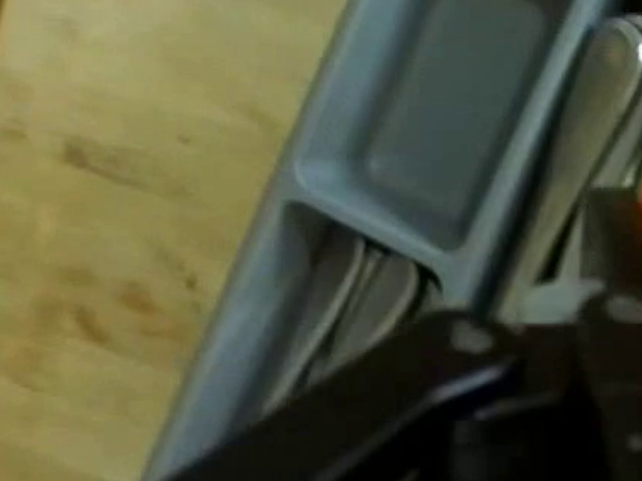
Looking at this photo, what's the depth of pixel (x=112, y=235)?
43.1 cm
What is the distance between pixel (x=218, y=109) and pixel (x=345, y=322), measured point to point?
9.5 cm
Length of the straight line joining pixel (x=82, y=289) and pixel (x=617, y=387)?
35.1 cm
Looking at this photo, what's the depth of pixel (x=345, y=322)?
38.0 cm
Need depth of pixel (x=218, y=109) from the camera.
41.3 cm
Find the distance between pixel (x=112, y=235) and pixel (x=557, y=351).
32.2 cm
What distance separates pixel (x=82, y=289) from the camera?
43.6 cm
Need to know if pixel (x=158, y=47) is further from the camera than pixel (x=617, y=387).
yes
